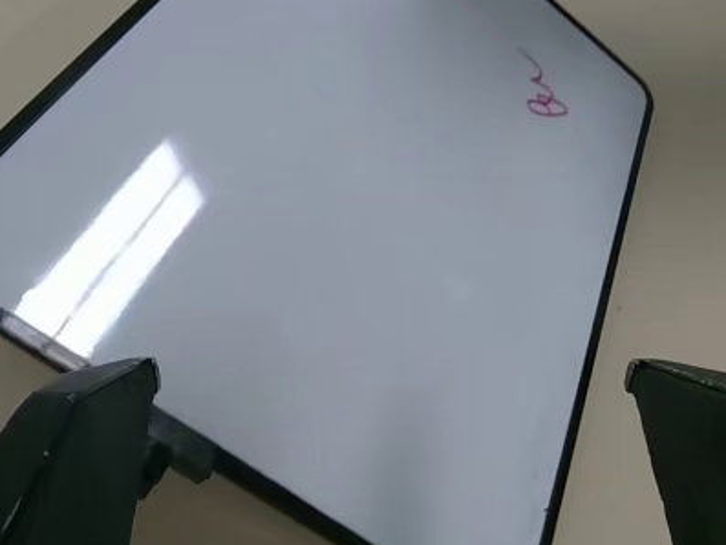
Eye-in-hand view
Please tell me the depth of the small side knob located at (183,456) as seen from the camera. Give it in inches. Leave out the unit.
6.3
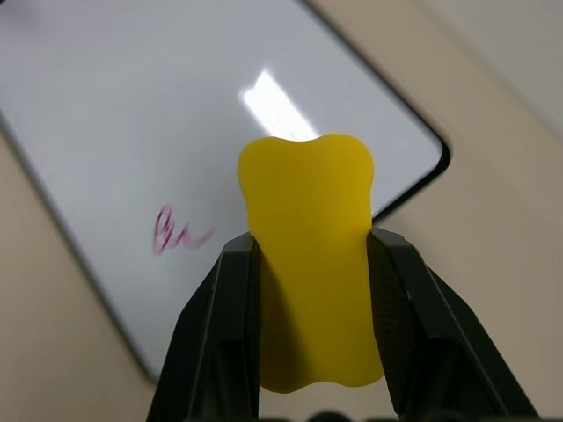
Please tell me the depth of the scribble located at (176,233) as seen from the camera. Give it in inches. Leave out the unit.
7.3
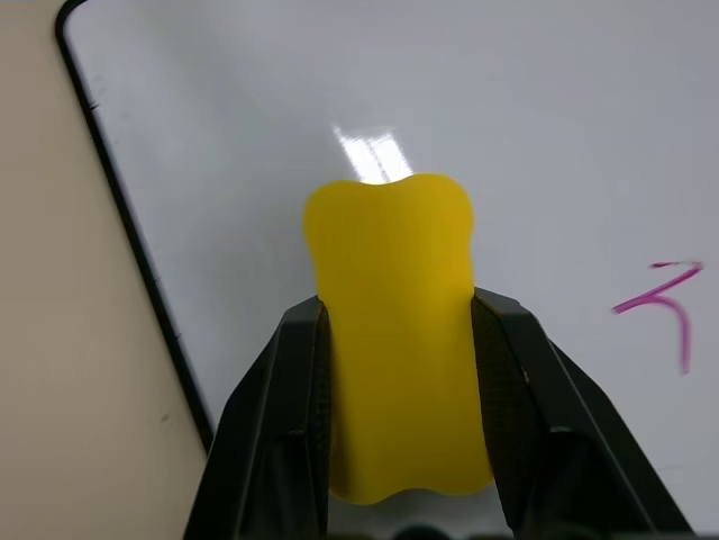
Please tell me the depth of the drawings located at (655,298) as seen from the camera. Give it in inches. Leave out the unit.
4.5
